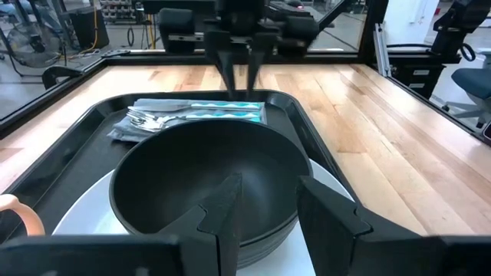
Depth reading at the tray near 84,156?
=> 34.8 centimetres
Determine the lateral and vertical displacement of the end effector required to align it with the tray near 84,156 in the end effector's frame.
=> 24.1 centimetres to the left and 8.5 centimetres down
